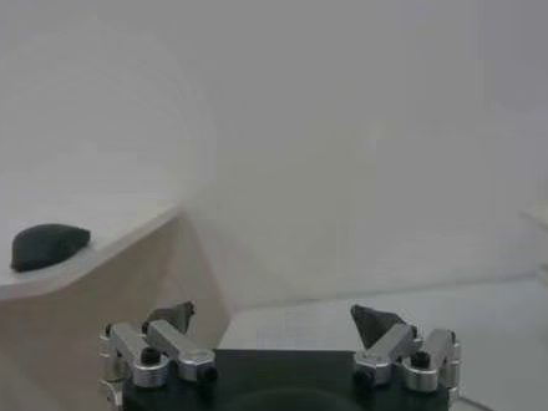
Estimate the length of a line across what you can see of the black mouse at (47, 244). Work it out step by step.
Actual size ≈ 8.8 cm
Edge pixels: (13, 251), (90, 236)
Apparent size = √((90 − 13)² + (251 − 236)²) = 78 px
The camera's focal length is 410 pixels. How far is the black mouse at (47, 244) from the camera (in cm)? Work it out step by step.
Depth = focal length × actual size / apparent size = 410 × 8.8 / 78 = 46.3 cm
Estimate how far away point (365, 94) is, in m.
0.61
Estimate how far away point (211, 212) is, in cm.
69.9
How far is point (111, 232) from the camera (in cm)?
56.3
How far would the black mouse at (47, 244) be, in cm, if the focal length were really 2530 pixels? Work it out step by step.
Depth = focal length × actual size / apparent size = 2530 × 8.8 / 78 = 285.4 cm
